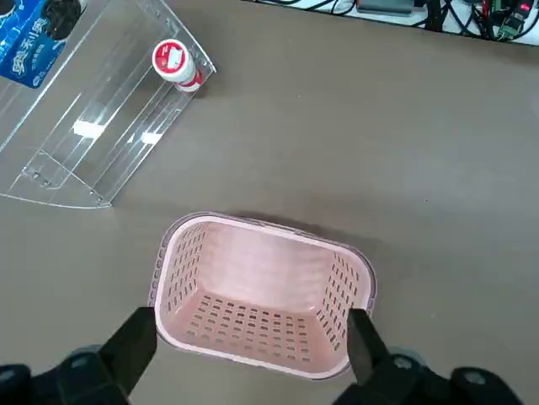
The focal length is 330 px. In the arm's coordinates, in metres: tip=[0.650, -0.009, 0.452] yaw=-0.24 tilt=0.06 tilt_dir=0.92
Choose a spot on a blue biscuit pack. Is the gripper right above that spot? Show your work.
Blue biscuit pack: at (36, 27)
Going straight down, the gripper lands at: (263, 228)
Gap right in the picture ≈ -0.234 m
Gap up in the picture ≈ 0.225 m
Picture right, in the arm's axes = (cos(yaw), sin(yaw)) = (cos(-0.24), sin(-0.24)) = (0.971, -0.238)
Picture up, in the arm's axes = (-sin(yaw), cos(yaw)) = (0.238, 0.971)
Move = gap right × picture right + gap up × picture up = -0.234 × (0.971, -0.238) + 0.225 × (0.238, 0.971) = (-0.174, 0.274) m
New position = tip + move = (0.650, -0.009) + (-0.174, 0.274) = (0.476, 0.265) m
Distance to move = √((-0.174)² + 0.274²) = 0.325 m
Lined up (within 0.02 m)? 0.325 ≥ 0.02, so no
